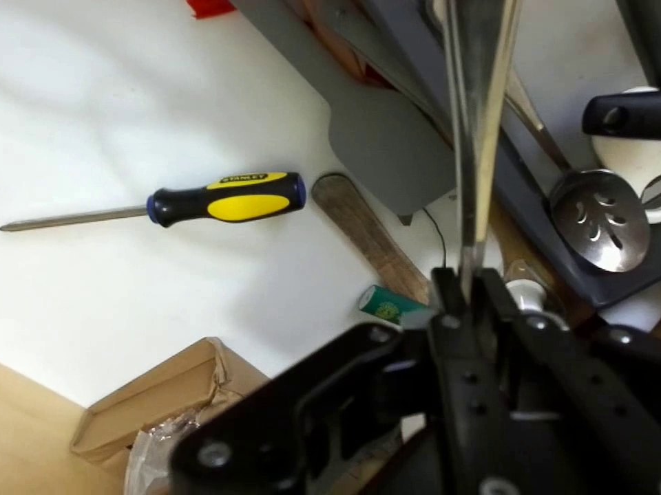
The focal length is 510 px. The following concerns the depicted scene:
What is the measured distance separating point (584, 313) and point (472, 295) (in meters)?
0.252

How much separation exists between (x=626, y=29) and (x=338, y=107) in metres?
0.163

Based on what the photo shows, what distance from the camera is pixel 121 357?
1.404ft

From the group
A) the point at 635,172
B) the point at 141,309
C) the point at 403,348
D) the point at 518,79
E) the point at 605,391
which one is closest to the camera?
the point at 605,391

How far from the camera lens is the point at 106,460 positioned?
445mm

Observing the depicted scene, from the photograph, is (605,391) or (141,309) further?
(141,309)

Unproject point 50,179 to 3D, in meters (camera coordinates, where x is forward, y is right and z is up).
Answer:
(0.327, -0.172, 0.042)

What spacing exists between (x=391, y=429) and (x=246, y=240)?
0.821ft

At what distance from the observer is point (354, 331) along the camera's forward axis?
0.401 ft

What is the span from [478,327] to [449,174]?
17.6cm

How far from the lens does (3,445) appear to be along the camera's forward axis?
1.312ft

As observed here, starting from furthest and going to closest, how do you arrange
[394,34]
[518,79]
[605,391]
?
[518,79]
[394,34]
[605,391]

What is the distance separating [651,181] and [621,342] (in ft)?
0.832

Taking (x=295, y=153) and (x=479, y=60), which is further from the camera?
(x=295, y=153)

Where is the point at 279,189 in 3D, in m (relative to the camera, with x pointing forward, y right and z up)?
(0.304, -0.030, 0.035)

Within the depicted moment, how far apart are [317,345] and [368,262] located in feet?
0.320

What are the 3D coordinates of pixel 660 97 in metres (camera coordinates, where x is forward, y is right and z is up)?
(0.260, 0.178, 0.081)

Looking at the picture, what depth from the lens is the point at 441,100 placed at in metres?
0.246

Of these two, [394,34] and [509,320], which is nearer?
[509,320]

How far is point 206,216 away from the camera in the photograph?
31.9cm

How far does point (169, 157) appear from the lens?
12.53 inches

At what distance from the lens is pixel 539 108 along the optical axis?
0.945 ft

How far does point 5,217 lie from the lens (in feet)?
1.129
